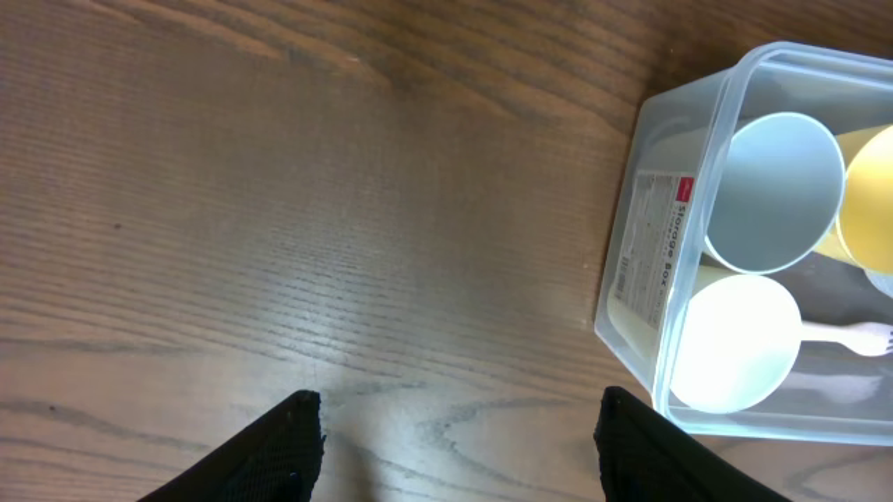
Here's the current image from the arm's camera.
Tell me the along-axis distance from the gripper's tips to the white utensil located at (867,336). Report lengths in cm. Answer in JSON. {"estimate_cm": 20.3}
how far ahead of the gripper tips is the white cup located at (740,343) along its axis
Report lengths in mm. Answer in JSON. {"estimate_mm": 114}
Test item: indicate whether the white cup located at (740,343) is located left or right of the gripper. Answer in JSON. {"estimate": "right"}
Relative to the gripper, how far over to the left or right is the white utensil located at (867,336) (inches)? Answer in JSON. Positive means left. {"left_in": -12.3}
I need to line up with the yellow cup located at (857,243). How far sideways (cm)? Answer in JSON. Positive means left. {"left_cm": -20.8}
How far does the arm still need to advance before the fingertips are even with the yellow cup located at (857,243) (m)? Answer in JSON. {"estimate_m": 0.137}
